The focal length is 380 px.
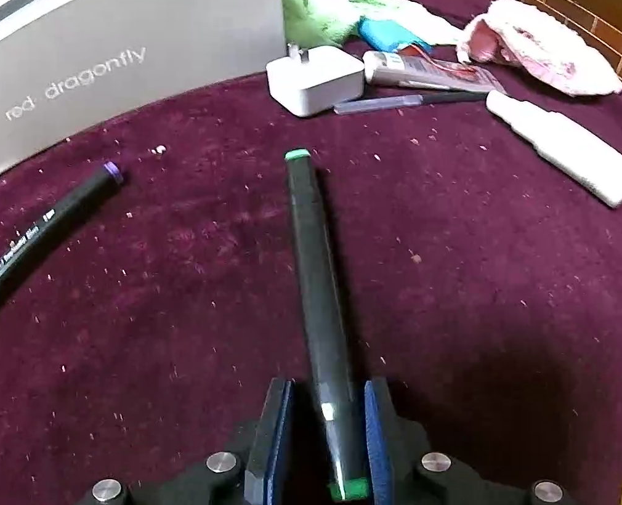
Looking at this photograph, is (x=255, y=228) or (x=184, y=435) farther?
(x=255, y=228)

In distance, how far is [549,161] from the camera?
7.18 inches

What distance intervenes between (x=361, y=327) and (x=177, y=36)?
0.660ft

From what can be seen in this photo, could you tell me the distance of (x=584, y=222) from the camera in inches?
6.33

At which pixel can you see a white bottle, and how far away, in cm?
[562, 151], 17.1 cm

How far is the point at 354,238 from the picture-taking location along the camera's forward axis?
159mm

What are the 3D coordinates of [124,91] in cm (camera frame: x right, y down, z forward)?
(-12.3, -11.0, 21.3)

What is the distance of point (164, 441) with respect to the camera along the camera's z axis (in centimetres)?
11.3

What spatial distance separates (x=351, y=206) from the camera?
16.9 centimetres

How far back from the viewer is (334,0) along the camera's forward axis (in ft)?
0.936

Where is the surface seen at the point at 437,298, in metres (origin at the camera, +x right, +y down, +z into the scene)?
(0.049, 0.017, 0.140)

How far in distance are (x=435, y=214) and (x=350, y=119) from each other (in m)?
0.081

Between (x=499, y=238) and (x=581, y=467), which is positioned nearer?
(x=581, y=467)

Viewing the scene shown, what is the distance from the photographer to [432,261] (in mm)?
150

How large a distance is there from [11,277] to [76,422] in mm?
91

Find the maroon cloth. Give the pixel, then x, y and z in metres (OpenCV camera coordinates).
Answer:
(507, 311), at (0.078, 0.022, 0.136)

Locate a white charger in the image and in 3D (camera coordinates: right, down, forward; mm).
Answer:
(316,80), at (2, -96, 195)

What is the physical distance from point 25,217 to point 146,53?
124 millimetres

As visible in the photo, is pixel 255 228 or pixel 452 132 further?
pixel 452 132

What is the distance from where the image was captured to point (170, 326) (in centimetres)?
13.9
